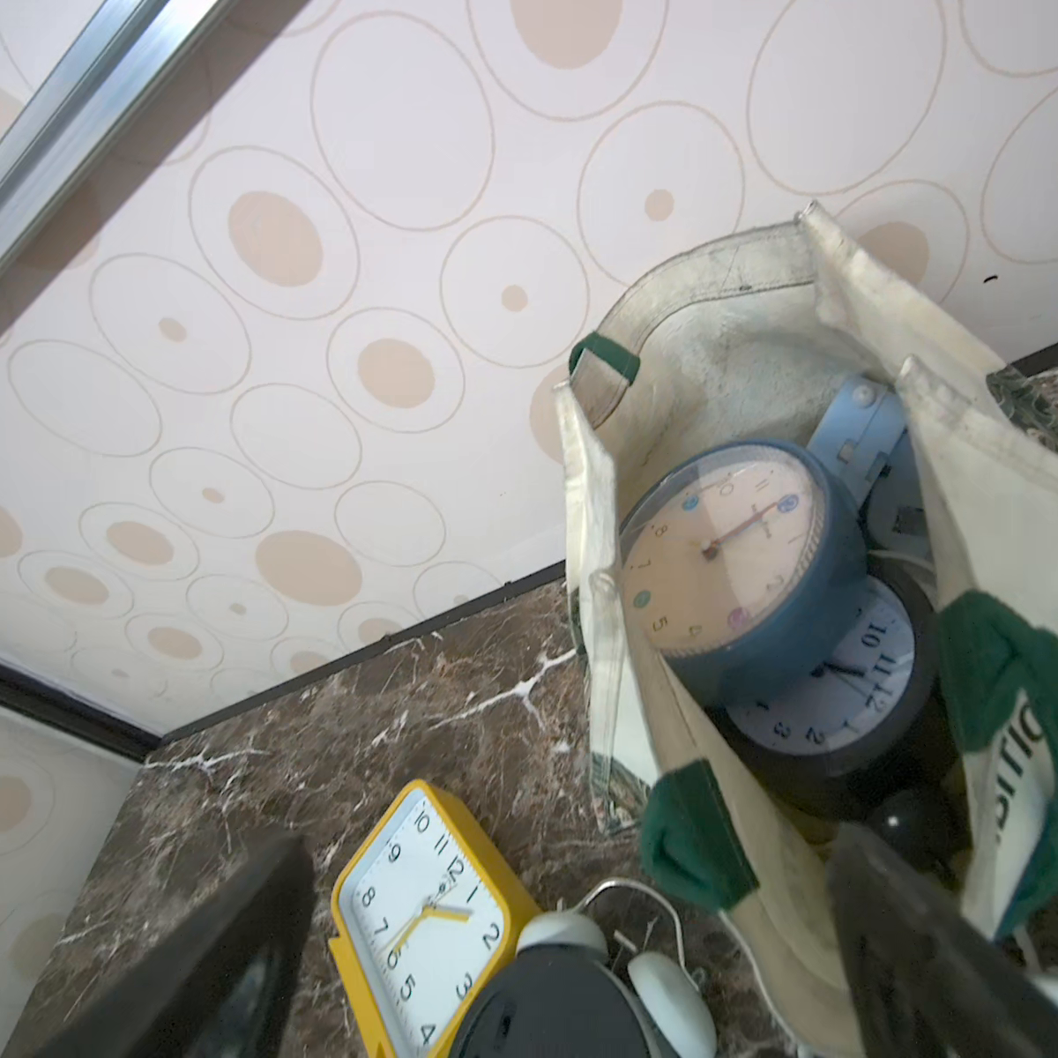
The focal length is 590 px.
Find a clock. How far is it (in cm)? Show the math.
Pixel: (739, 538)
Opposite edges: (677, 467), (820, 660)
Apparent size = √((820 - 677)² + (660 - 467)²) = 240 px
Real size ≈ 12.1 cm
Depth = focal length × real size / apparent size = 590 × 12.1 / 240 = 29.7 cm
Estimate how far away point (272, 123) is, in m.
0.34
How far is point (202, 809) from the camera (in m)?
0.63
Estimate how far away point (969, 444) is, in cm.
20.0
